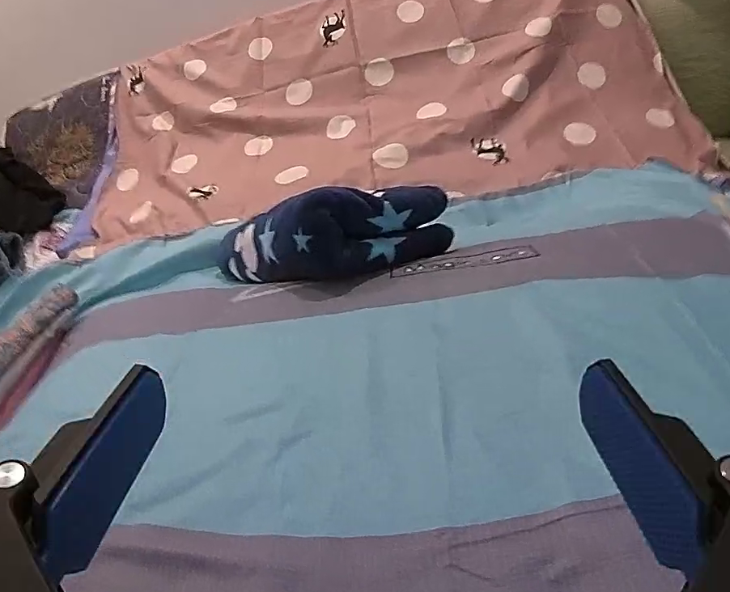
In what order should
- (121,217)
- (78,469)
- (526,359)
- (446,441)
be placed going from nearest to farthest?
(78,469)
(446,441)
(526,359)
(121,217)

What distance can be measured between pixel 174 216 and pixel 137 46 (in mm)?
739

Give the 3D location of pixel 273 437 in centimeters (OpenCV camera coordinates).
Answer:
(-6.8, 10.7, 36.0)

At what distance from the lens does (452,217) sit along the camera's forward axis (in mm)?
826

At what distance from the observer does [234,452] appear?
35.1cm

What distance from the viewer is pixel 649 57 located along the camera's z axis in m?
0.963

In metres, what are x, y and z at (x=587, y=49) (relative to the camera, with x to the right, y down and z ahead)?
(0.536, -0.573, 0.997)

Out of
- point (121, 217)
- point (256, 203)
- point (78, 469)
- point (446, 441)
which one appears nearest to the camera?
point (78, 469)

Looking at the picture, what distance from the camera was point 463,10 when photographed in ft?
3.536

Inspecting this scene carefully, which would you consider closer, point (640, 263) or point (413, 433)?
point (413, 433)

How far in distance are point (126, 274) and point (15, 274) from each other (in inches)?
14.85

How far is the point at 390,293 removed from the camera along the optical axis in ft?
1.695

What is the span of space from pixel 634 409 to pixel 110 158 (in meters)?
1.438

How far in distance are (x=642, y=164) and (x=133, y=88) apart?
132.8 cm

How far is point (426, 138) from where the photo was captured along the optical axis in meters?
0.977

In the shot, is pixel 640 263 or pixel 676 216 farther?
pixel 676 216

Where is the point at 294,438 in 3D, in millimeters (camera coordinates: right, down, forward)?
(-52, 106, 356)

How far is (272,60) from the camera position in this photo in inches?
45.98

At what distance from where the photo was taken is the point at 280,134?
111.2cm

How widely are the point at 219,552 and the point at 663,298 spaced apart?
0.431 metres

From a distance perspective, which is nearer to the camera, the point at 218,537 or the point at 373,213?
the point at 218,537

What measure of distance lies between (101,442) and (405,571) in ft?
0.714

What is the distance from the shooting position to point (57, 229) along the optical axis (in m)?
1.105
